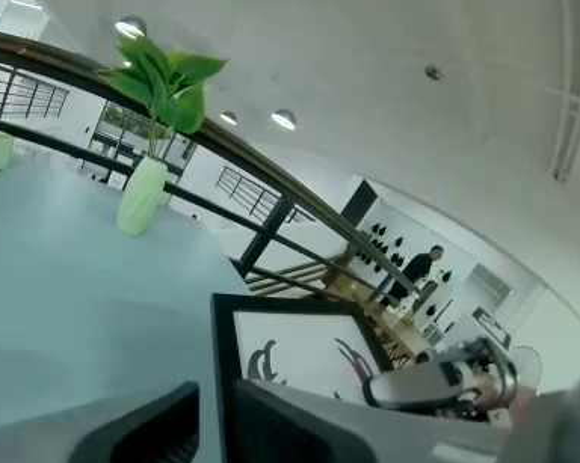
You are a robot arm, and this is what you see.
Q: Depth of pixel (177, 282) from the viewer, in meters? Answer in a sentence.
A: Pixel (177, 282) lies at roughly 0.277 m from the camera.
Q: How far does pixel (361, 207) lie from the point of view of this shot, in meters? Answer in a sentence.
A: Along the camera's viewing axis, pixel (361, 207) is 5.623 m out.
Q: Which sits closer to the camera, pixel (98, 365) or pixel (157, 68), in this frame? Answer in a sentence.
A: From the camera's viewpoint, the closer of pixel (98, 365) and pixel (157, 68) is pixel (98, 365).
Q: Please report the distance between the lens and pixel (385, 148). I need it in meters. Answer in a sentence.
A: The distance from the camera to pixel (385, 148) is 4.068 m.
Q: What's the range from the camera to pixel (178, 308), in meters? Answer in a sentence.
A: Pixel (178, 308) is at a depth of 0.233 m.
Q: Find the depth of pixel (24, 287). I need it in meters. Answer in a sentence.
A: The depth of pixel (24, 287) is 0.104 m.
